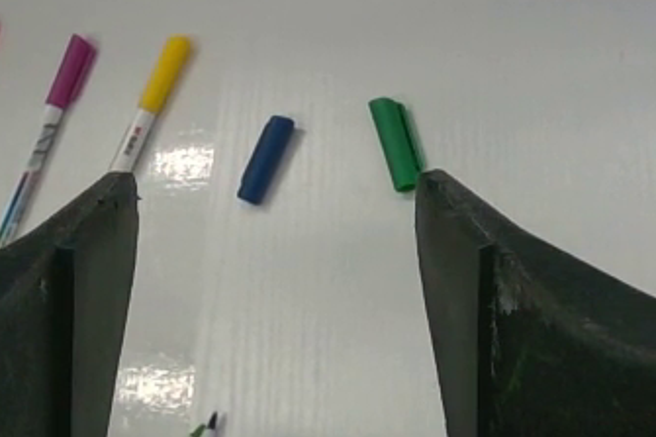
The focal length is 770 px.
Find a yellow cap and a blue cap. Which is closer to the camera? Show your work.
Yellow cap: at (175, 51), depth ≈ 39.2 cm
Blue cap: at (271, 149), depth ≈ 34.9 cm
Compare the depths: 34.9 < 39.2
Answer: blue cap
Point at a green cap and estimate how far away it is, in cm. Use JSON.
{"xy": [392, 124], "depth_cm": 32.9}
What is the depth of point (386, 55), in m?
0.352
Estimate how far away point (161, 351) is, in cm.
34.2
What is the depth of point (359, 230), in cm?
32.7
